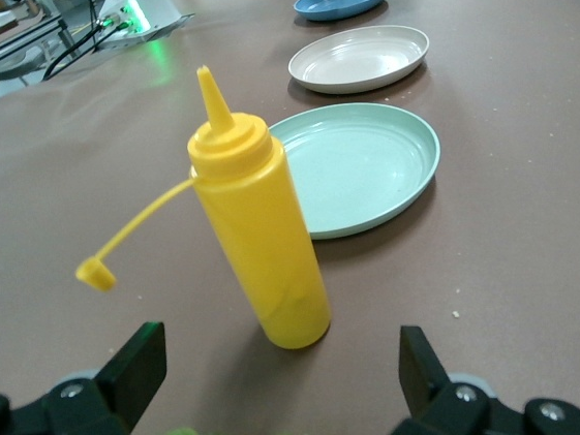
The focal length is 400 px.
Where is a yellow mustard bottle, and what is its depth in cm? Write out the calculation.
Position in the image: (240, 172)
Edges: (208, 220), (295, 194)
Apparent size = √((295 − 208)² + (220 − 194)²) = 91 px
Physical size ≈ 4.3 cm
Distance = focal length × physical size ÷ apparent size = 400 × 4.3 ÷ 91 = 18.9 cm
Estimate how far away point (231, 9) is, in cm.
103.4
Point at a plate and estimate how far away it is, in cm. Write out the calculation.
Position in the image: (357, 60)
Edges: (292, 76), (429, 42)
Apparent size = √((429 − 292)² + (76 − 42)²) = 141 px
Physical size ≈ 19.3 cm
Distance = focal length × physical size ÷ apparent size = 400 × 19.3 ÷ 141 = 54.8 cm
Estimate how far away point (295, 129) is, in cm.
44.5
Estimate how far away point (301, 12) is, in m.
0.794
